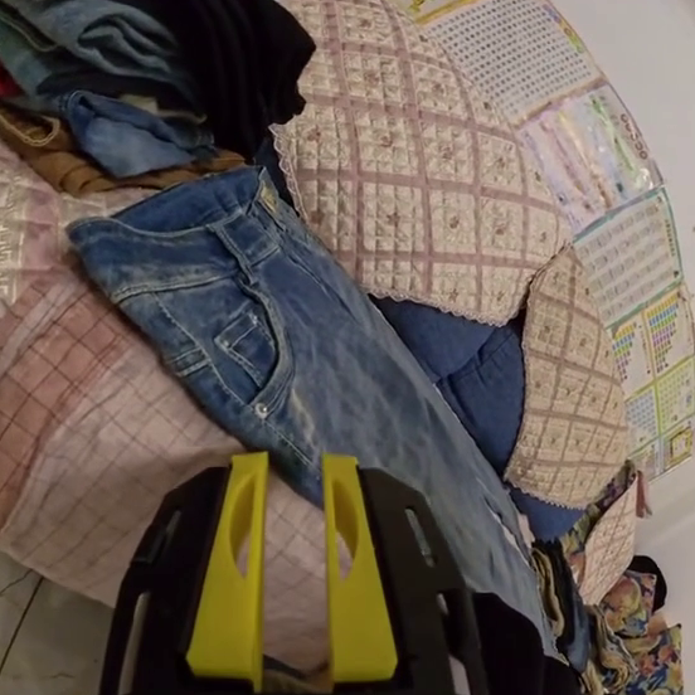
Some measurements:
Comparing how far pixel [368, 452] and pixel [59, 203] are from the camera, the nearer is pixel [59, 203].
The photo places pixel [223, 335] at a depth of 283 mm.
Of pixel [531, 331] and pixel [242, 263], the camera is farther from pixel [531, 331].
The straight-line distance between pixel [531, 331] and pixel [276, 336] is 1098 mm.
The estimated depth of pixel [276, 336] from the camera is 355 mm.
The camera is separated from pixel [549, 200] by 1093 mm.
